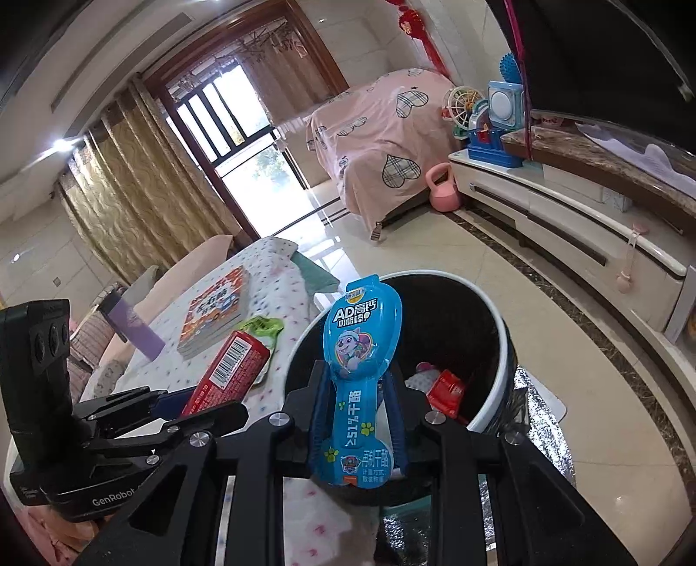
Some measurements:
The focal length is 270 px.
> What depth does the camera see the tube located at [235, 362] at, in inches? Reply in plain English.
The distance from the camera to the tube located at [235, 362] is 5.9 inches.
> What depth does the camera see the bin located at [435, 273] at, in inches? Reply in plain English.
The distance from the camera to the bin located at [435, 273] is 9.7 inches.
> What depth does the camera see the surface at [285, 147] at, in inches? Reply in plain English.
The distance from the camera to the surface at [285, 147] is 119.9 inches.
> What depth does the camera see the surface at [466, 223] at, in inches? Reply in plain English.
The distance from the camera to the surface at [466, 223] is 47.3 inches.
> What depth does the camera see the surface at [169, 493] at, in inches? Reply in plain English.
The distance from the camera to the surface at [169, 493] is 1.8 inches.
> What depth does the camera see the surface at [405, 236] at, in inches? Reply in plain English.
The distance from the camera to the surface at [405, 236] is 53.3 inches.
